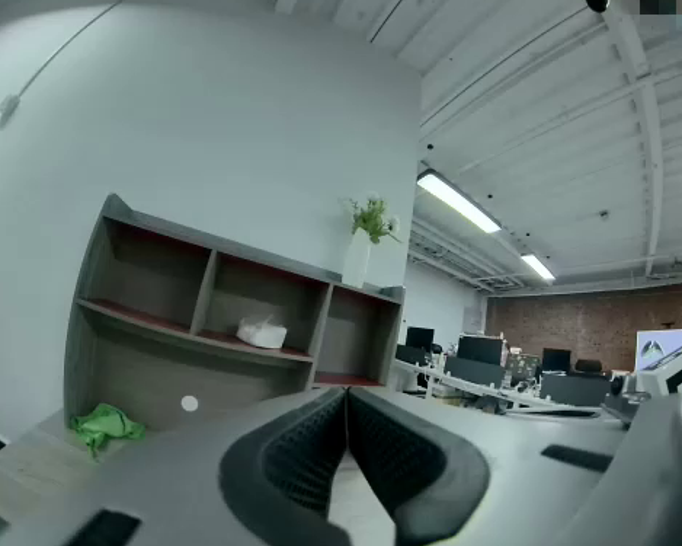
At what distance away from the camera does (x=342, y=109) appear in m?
0.850

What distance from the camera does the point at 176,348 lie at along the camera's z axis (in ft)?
1.646

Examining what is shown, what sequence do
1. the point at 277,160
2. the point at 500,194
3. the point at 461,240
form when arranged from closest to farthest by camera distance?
the point at 277,160 < the point at 500,194 < the point at 461,240

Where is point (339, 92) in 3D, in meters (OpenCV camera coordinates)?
(-0.009, -0.838, 0.860)

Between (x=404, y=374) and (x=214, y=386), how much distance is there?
3.393m

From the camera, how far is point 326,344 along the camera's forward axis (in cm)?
68.9

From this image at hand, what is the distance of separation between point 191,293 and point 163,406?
0.340 meters

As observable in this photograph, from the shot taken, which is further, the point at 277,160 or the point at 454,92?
the point at 454,92

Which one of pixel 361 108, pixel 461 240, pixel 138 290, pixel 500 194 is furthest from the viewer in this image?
pixel 461 240

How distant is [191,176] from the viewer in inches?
22.59

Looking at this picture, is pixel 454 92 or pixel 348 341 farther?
pixel 454 92

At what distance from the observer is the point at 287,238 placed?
0.682 meters

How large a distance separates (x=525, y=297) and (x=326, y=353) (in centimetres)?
541.0

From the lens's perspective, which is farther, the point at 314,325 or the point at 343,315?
the point at 343,315

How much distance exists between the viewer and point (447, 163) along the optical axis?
6.515ft

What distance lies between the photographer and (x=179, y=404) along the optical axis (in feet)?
1.571

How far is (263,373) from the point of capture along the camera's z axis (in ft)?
1.953

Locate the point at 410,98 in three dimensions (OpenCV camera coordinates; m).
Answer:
(0.409, -1.045, 1.085)

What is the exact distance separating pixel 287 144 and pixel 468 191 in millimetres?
2345

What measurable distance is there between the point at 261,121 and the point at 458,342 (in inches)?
115.23

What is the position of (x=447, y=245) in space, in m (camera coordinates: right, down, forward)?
(1.770, -0.473, 3.441)

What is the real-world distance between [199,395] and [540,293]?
5.695 meters

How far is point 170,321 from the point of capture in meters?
0.501
